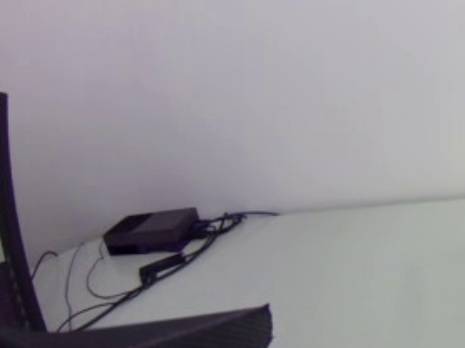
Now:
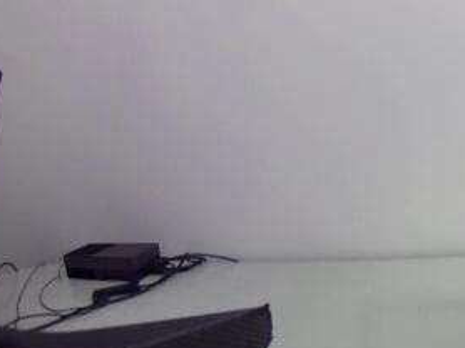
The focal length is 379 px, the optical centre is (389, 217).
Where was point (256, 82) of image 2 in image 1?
[277, 38]
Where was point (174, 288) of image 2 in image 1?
[216, 254]
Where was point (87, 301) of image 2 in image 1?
[135, 282]
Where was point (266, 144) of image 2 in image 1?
[294, 99]
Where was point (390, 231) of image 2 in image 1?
[426, 176]
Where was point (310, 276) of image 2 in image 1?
[351, 228]
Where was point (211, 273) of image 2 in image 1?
[251, 232]
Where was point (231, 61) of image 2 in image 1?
[247, 18]
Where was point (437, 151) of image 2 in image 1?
out of view
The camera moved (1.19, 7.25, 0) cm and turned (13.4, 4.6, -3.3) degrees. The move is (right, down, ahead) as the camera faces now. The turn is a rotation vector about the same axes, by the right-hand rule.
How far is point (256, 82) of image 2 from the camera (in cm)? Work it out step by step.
Same point in image 1: (277, 38)
Lens distortion: too large to triangulate
Depth by eye ≈ 72.3 cm
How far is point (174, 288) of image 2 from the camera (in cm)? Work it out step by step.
Same point in image 1: (216, 254)
Lens distortion: too large to triangulate
Depth by eye ≈ 64.0 cm
